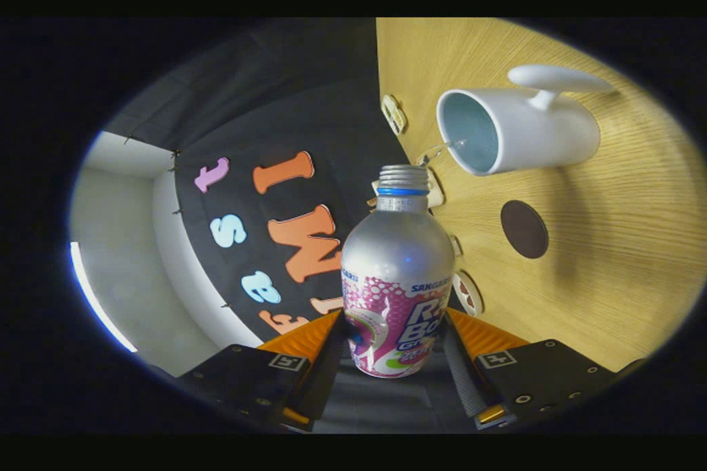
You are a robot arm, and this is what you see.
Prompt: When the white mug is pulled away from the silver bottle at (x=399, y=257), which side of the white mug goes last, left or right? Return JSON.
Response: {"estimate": "left"}

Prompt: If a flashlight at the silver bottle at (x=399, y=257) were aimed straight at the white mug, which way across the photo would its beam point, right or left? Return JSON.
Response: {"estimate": "right"}

